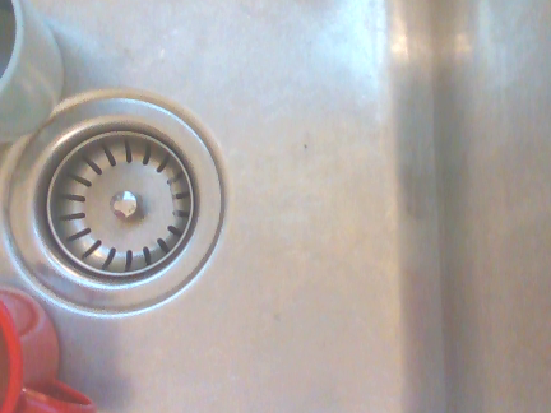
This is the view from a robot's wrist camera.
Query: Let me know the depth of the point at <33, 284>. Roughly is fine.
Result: 41 centimetres
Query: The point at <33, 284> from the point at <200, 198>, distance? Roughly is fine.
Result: 10 centimetres
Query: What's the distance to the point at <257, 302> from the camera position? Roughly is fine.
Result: 41 centimetres
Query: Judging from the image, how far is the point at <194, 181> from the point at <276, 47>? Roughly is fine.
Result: 8 centimetres
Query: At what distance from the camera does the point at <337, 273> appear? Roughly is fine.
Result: 41 centimetres
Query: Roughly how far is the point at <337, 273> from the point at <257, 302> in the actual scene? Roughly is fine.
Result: 5 centimetres
